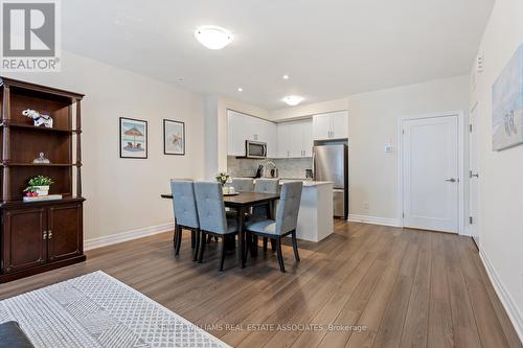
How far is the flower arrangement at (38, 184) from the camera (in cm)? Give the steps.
Endpoints: (27, 182), (53, 182)
True span ≈ 29.9 cm
Span in pixels = 53 - 27 = 26 px
Focal length ≈ 250 px
Depth = focal length · true span / span in pixels = 250 · 29.9 / 26 = 287.5 cm
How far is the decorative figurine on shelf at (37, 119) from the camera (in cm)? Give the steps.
Endpoints: (21, 113), (53, 124)
True span ≈ 38.1 cm
Span in pixels = √((53 - 21)² + (124 - 113)²) = 34 px
Depth = focal length · true span / span in pixels = 250 · 38.1 / 34 = 280.1 cm
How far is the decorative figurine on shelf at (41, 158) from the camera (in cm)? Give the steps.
Endpoints: (32, 162), (50, 162)
True span ≈ 20.6 cm
Span in pixels = 50 - 32 = 18 px
Depth = focal length · true span / span in pixels = 250 · 20.6 / 18 = 286.1 cm
